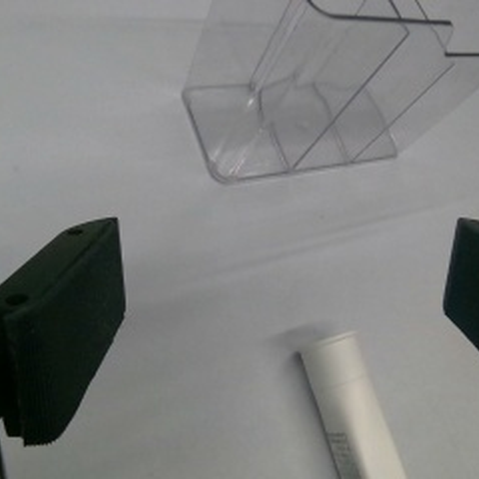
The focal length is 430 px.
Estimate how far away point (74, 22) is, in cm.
21.8
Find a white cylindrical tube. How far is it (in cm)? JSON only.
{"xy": [358, 434], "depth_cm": 17.0}
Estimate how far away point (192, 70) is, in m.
0.208
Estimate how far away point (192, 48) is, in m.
0.240
